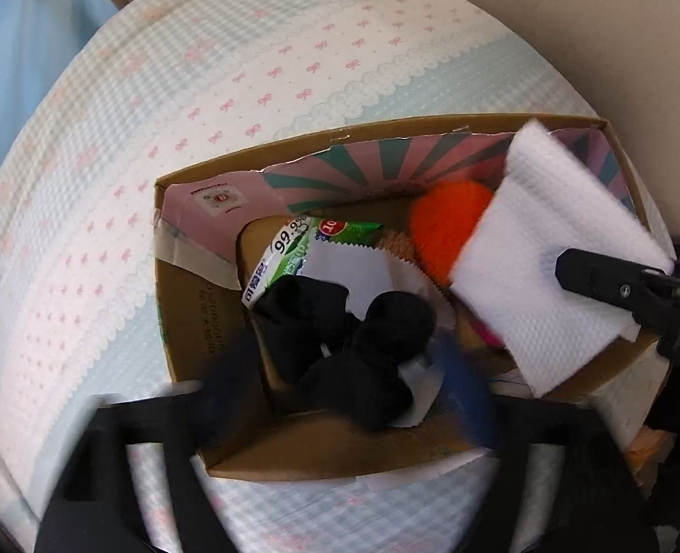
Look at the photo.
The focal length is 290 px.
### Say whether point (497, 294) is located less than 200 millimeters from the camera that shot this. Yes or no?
yes

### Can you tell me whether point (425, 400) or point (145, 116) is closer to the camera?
point (425, 400)

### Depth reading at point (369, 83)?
238 millimeters

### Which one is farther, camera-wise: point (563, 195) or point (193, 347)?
point (193, 347)

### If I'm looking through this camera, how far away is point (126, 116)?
255 millimeters

